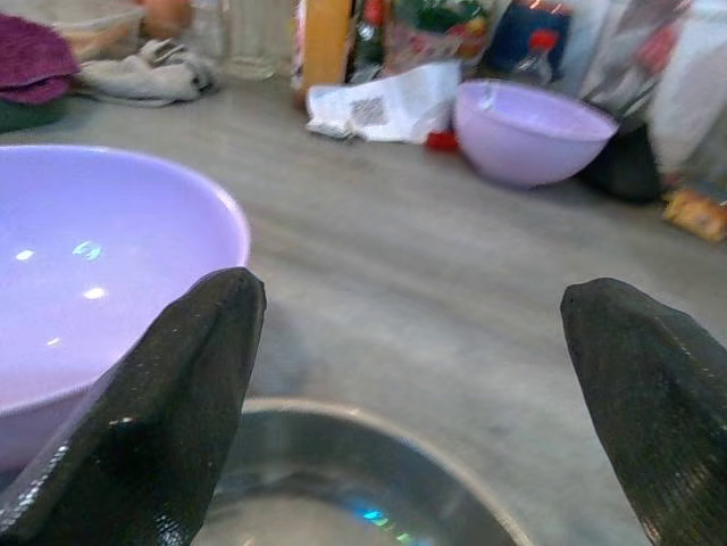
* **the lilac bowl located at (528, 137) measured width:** 4.8 inches.
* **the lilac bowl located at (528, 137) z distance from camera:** 14.2 inches.
